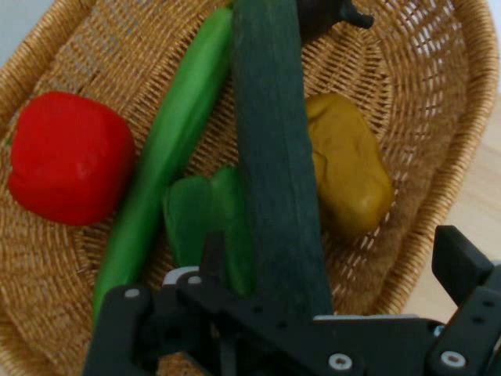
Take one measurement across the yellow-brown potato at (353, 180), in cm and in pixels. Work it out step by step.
Physical span: about 8.7 cm
Edges: (341, 95), (362, 235)
Span in the image = sqrt((362 - 341)^2 + (235 - 95)^2) = 142 px
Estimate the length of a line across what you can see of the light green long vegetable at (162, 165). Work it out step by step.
Physical span: about 2.8 cm
Edges: (140, 156), (180, 173)
Span in the image = sqrt((180 - 140)^2 + (173 - 156)^2) = 43 px
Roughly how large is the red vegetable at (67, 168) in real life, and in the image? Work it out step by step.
Physical span: about 7.5 cm
Edges: (52, 220), (89, 99)
Span in the image = sqrt((89 - 52)^2 + (220 - 99)^2) = 127 px
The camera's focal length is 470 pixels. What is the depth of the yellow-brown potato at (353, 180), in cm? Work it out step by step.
Depth = focal length * physical span / span in the image = 470 * 8.7 / 142 = 28.8 cm
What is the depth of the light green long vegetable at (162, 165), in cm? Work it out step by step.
Depth = focal length * physical span / span in the image = 470 * 2.8 / 43 = 30.6 cm
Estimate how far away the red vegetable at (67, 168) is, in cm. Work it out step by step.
Depth = focal length * physical span / span in the image = 470 * 7.5 / 127 = 27.8 cm
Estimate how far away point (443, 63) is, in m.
0.33
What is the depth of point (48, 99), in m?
0.28
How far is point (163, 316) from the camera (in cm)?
12.8
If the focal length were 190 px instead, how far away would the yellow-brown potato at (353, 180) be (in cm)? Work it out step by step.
Depth = focal length * physical span / span in the image = 190 * 8.7 / 142 = 11.6 cm
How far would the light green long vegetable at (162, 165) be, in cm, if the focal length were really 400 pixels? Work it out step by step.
Depth = focal length * physical span / span in the image = 400 * 2.8 / 43 = 26.0 cm
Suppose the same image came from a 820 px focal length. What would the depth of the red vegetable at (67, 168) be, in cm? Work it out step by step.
Depth = focal length * physical span / span in the image = 820 * 7.5 / 127 = 48.4 cm
